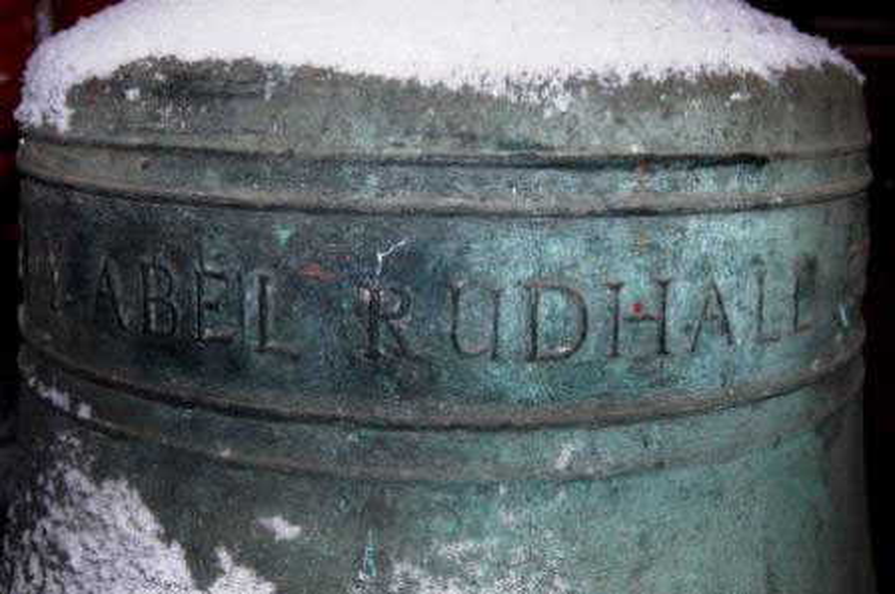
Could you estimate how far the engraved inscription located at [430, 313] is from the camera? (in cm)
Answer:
The engraved inscription located at [430, 313] lies at roughly 73.2 cm from the camera.
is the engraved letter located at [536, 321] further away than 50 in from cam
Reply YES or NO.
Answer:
NO
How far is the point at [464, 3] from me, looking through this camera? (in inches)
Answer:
The point at [464, 3] appears at a camera distance of 29.6 in.
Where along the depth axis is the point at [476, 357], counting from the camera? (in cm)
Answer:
From the lens, the point at [476, 357] is about 73.6 cm away.
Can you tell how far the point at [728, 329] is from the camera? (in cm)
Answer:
The z-distance from the camera to the point at [728, 329] is 76.3 cm.
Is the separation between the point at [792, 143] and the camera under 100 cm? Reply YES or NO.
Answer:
YES
